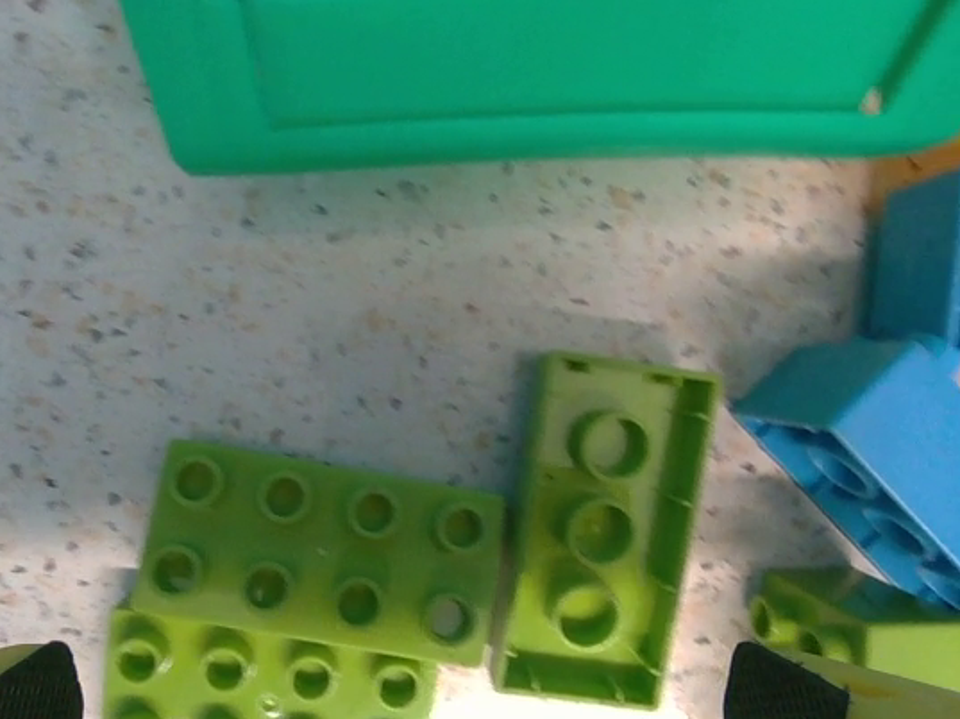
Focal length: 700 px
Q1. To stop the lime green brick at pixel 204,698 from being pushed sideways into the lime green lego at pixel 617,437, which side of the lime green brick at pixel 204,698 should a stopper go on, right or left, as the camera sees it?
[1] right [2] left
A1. 1

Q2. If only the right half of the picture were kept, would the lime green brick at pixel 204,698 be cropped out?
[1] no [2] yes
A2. 2

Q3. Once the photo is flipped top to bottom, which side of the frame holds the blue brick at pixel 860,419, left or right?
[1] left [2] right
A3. 2

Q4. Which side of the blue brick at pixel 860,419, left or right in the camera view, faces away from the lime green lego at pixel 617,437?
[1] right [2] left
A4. 1

